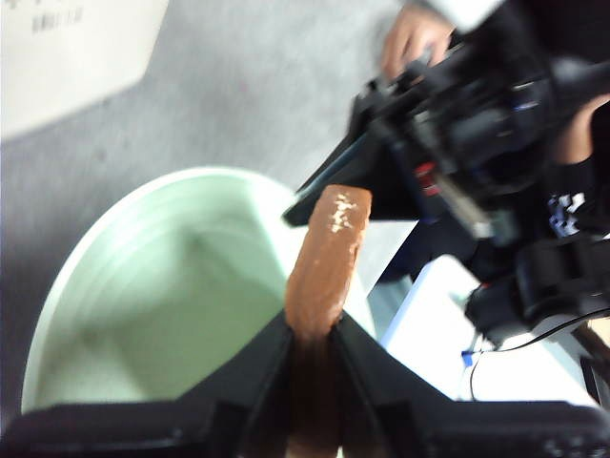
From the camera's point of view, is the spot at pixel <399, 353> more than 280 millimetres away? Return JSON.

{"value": true}

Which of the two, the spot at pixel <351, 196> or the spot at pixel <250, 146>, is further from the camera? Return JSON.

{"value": "spot at pixel <250, 146>"}

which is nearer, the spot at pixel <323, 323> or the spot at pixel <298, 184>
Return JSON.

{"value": "spot at pixel <323, 323>"}

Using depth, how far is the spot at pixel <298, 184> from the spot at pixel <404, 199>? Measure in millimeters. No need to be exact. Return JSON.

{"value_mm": 241}

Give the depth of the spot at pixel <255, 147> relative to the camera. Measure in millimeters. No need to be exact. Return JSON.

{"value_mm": 447}

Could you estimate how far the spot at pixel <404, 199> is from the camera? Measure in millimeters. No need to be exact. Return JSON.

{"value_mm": 224}

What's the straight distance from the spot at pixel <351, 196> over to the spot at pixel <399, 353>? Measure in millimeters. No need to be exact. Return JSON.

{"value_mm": 339}

